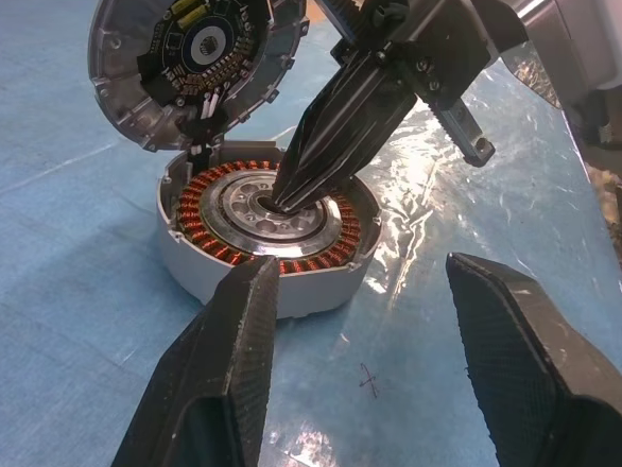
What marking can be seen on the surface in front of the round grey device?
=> There is a small, dark reddish mark made of crossed lines.
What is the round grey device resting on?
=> A blue, partly shiny covering
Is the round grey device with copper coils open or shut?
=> Open
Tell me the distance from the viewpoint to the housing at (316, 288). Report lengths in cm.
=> 15.4
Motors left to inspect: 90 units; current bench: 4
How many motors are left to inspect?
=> 90 units
